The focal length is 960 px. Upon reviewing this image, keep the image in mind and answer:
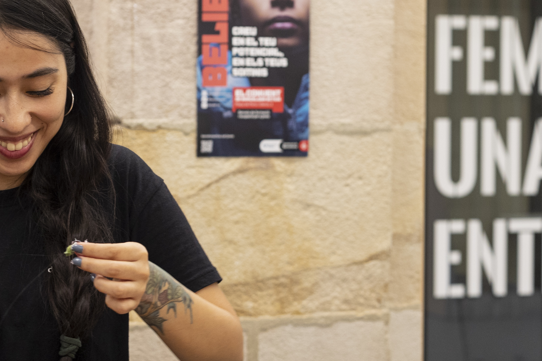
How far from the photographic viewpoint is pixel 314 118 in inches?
112

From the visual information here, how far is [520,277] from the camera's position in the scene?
162 inches

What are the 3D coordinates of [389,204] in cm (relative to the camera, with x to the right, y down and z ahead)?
(36, 7, 291)

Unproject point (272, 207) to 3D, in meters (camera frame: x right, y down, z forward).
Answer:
(0.00, 0.08, 2.82)

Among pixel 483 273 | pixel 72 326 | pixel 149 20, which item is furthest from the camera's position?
pixel 483 273

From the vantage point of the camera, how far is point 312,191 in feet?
9.34

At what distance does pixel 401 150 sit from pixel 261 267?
595 mm

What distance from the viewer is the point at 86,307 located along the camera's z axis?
174 centimetres

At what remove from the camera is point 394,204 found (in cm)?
303

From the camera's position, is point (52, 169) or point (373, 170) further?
point (373, 170)

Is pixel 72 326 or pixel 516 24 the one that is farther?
pixel 516 24

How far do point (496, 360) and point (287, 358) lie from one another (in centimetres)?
158

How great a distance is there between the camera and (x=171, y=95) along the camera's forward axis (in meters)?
2.74

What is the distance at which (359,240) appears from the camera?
2.87 m

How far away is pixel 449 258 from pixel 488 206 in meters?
0.28

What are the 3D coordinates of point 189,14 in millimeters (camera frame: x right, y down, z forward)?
(-233, -476, 2737)

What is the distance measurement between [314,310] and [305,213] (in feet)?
0.96

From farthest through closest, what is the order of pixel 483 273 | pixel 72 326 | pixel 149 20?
pixel 483 273, pixel 149 20, pixel 72 326

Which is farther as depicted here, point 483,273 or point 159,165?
point 483,273

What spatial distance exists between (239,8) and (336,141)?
0.49m

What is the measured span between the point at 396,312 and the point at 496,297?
120 centimetres

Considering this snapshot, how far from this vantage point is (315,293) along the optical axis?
2.86 metres

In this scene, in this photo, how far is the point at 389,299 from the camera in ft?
9.88
